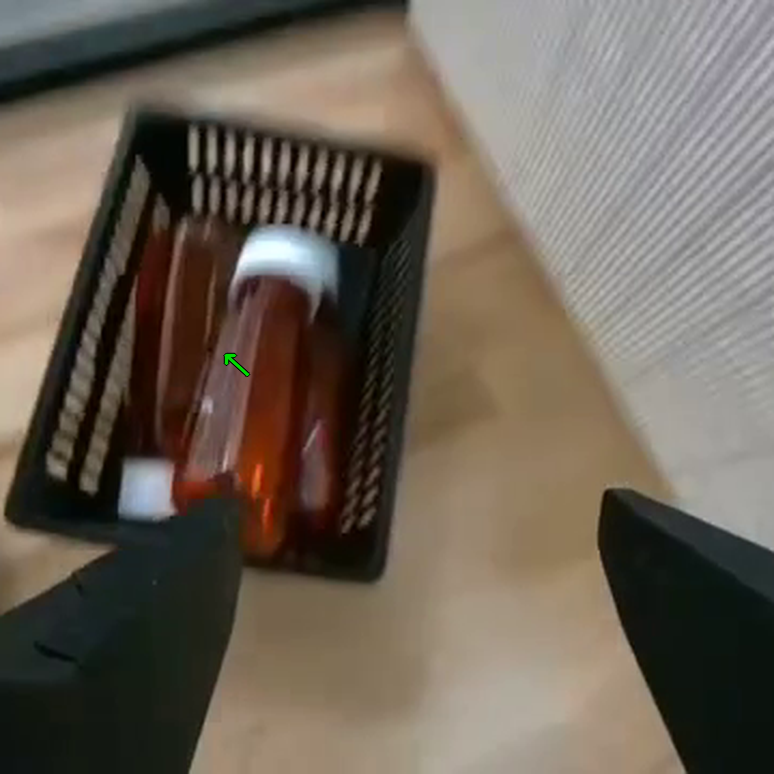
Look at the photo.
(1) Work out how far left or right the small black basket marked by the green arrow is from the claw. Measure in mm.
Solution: Something like 54 millimeters left.
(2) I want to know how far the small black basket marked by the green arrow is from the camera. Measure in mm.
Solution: Approximately 221 millimeters.
